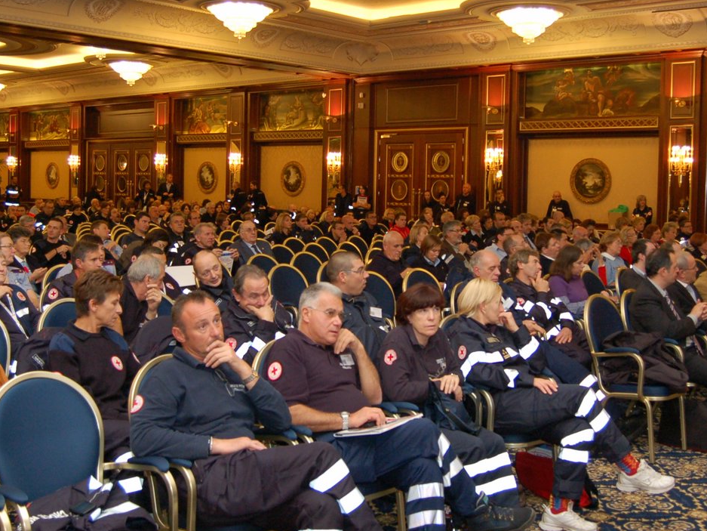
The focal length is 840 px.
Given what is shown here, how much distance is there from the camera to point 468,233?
12.4m

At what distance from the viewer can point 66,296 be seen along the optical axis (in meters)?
6.11

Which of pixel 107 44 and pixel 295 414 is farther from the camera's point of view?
pixel 107 44

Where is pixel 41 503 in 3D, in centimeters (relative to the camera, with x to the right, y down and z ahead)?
(-109, 83, 301)

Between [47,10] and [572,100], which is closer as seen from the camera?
[47,10]

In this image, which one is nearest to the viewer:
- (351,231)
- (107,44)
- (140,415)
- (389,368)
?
(140,415)

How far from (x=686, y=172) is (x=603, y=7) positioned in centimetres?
341

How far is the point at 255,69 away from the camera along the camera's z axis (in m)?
19.4

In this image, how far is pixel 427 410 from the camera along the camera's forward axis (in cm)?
424

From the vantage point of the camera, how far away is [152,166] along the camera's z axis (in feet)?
79.2

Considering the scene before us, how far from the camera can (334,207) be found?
18.8 m

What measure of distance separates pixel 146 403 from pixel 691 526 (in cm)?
287

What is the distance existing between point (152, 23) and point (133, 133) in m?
9.92

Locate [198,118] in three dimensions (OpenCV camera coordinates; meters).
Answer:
(-4.32, -4.12, 23.25)

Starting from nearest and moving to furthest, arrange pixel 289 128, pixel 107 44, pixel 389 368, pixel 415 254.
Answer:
pixel 389 368
pixel 415 254
pixel 107 44
pixel 289 128

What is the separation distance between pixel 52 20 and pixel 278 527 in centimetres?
1260

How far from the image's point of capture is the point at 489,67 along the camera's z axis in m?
17.3

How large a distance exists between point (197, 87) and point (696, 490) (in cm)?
1950

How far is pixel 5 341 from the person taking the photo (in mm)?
4681

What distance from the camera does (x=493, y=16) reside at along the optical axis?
14.1 metres

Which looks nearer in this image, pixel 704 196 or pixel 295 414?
pixel 295 414

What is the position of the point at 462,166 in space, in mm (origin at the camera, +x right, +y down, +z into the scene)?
(2386, -2160, 18074)

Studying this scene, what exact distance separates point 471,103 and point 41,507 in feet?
51.9
